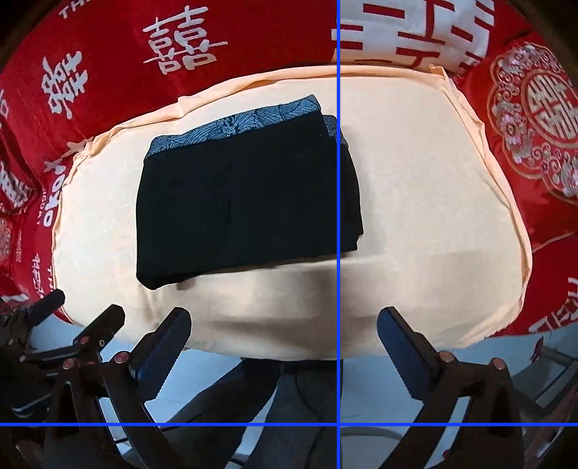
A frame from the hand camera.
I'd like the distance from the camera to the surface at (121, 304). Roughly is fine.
347 mm
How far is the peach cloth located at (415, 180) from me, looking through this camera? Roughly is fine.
279 mm
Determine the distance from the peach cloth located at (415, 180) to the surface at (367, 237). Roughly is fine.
120 mm
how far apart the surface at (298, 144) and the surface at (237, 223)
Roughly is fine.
107 mm
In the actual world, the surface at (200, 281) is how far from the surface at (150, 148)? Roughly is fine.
214 mm
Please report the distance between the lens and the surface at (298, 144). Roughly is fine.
225 mm
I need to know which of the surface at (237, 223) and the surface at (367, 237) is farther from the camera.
The surface at (367, 237)
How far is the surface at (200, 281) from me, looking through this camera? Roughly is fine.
311 mm
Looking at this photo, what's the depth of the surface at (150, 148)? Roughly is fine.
264 mm
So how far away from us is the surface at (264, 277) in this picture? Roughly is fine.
295 mm
